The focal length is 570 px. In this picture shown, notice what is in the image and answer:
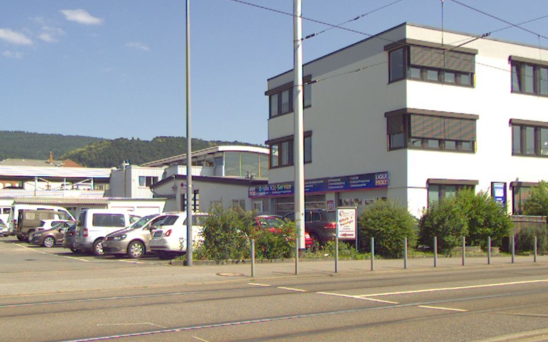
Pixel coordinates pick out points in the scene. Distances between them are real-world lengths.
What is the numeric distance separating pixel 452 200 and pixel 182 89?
42.5 feet

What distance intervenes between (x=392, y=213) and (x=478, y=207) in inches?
301

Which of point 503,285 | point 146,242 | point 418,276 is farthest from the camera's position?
point 146,242

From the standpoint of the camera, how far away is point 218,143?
242 ft

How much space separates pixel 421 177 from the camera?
1244 inches

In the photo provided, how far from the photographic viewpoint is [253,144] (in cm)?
7679

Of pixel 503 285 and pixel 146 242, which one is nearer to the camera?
pixel 503 285

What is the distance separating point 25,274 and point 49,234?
1818 cm

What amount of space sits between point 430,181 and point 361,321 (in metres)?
25.2

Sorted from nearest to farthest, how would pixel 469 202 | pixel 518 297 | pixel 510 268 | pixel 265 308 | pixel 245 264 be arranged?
pixel 265 308 < pixel 518 297 < pixel 245 264 < pixel 510 268 < pixel 469 202

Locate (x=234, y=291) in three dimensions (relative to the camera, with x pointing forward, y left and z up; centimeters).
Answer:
(1075, 76, -220)

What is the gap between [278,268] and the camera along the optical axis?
1559 centimetres

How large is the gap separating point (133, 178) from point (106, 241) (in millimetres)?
55865

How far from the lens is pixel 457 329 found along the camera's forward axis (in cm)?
777

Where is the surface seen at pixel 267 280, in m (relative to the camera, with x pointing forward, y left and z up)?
(12.84, 0.18, -2.36)

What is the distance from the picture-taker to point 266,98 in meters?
41.7

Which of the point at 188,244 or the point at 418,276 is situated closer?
the point at 418,276

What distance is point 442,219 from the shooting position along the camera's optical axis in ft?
78.9

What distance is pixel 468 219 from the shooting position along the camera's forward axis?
2784 centimetres

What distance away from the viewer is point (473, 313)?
8.98m

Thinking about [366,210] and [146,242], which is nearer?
[146,242]

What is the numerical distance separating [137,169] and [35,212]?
136 feet

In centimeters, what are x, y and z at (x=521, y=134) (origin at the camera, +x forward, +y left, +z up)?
(4008, -1542, 214)
